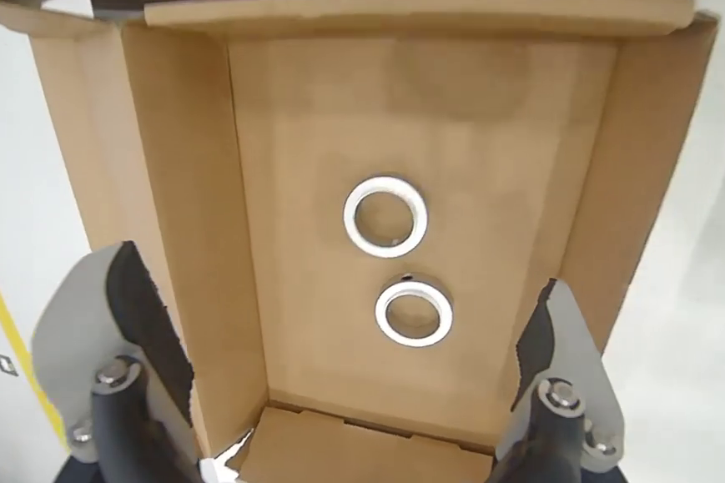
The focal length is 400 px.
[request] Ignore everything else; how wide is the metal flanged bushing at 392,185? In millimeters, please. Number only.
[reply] 49
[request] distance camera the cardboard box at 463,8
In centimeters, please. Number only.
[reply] 13.4
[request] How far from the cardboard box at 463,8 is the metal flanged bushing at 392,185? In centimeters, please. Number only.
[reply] 10.1
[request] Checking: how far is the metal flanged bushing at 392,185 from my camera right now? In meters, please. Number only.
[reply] 0.224
